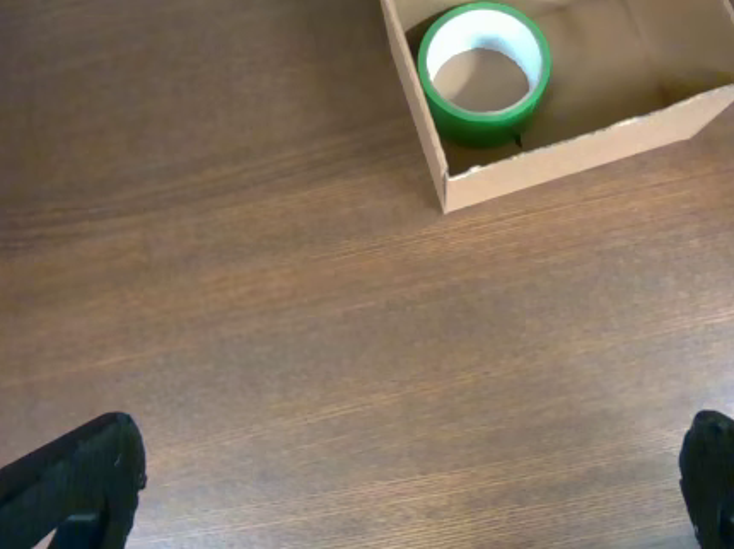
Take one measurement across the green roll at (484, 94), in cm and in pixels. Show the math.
Actual size ≈ 9.8 cm
Opposite edges: (484, 2), (484, 147)
Size in the image = 147 - 2 = 145 px
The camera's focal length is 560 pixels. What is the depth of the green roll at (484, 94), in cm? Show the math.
Depth = focal length · actual size / size in the image = 560 · 9.8 / 145 = 37.8 cm
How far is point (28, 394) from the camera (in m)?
0.407
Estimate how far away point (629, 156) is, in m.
0.411
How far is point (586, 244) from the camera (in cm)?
40.2
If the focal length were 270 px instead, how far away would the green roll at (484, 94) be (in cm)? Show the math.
Depth = focal length · actual size / size in the image = 270 · 9.8 / 145 = 18.2 cm
